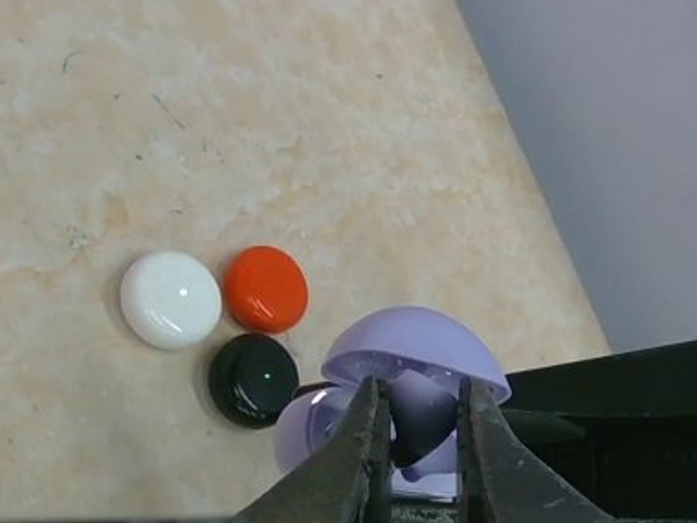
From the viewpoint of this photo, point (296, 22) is 525 mm away.
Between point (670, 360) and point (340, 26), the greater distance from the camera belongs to point (340, 26).
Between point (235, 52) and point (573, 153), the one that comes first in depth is point (235, 52).
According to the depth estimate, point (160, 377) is 353 mm from the camera.
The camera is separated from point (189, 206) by 404 mm.
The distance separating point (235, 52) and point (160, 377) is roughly 225 mm.
